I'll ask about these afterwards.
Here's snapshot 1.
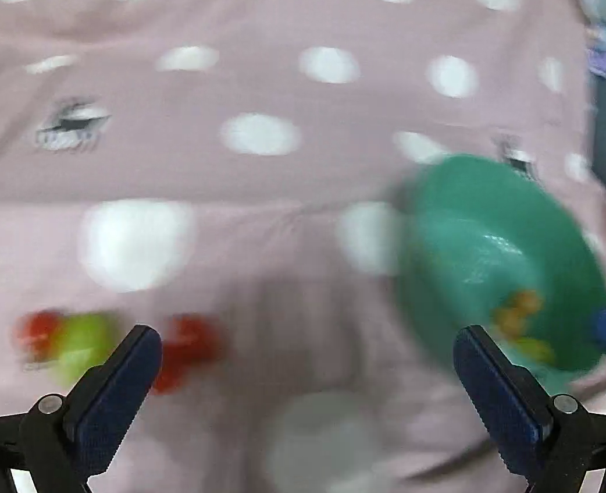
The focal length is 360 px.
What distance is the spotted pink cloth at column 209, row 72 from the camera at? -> 0.400 m
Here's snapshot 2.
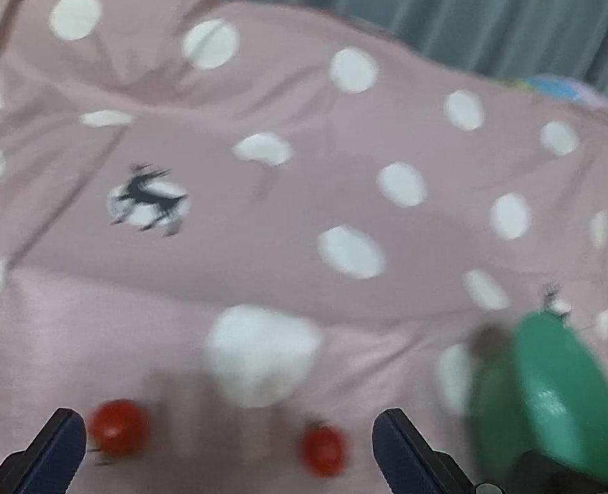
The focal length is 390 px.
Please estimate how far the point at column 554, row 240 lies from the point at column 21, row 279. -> 0.691 m
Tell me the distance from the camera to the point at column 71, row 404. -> 0.160 m
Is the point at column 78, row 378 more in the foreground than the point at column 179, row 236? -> Yep
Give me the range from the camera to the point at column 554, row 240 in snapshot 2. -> 0.548 m
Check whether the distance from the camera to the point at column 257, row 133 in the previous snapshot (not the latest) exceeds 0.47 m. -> Nope
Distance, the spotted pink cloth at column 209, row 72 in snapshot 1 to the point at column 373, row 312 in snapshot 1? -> 0.348 m
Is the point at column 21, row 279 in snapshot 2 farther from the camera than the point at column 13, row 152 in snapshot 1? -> Nope
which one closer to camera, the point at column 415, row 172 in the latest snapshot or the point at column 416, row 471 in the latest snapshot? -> The point at column 416, row 471 in the latest snapshot
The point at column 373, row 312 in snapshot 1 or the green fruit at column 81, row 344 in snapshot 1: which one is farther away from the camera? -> The point at column 373, row 312 in snapshot 1
